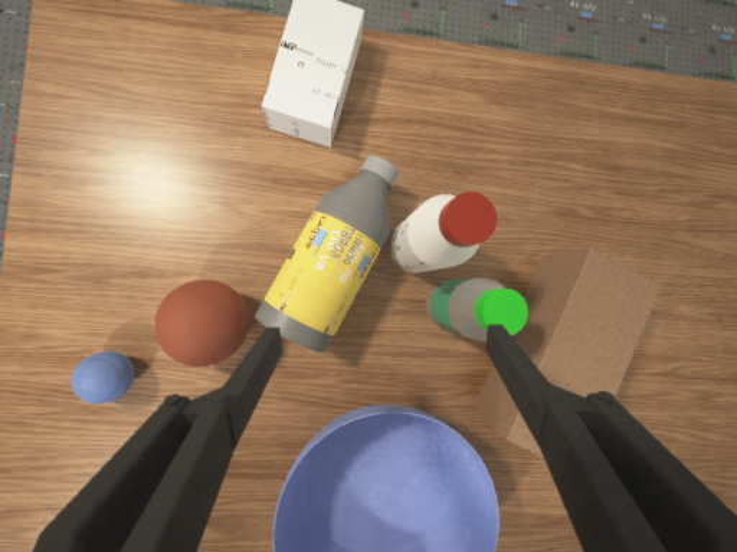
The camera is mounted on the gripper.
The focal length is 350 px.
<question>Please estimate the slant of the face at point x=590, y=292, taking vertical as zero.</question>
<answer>~90 degrees</answer>
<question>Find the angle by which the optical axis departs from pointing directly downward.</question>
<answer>~7 degrees</answer>
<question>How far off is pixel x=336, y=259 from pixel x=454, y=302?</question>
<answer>~91 millimeters</answer>
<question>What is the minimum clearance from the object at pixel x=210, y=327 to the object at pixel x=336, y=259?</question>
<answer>~5 millimeters</answer>
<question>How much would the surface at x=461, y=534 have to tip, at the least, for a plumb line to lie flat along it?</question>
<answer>~20 degrees</answer>
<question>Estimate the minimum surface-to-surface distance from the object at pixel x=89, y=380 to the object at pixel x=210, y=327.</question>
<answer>~38 millimeters</answer>
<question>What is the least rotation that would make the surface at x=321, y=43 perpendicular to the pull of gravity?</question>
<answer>~0 degrees</answer>
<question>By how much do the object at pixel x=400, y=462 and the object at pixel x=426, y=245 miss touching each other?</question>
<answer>~106 millimeters</answer>
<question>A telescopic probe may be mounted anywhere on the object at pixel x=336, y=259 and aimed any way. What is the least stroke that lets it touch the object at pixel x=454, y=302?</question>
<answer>~61 millimeters</answer>
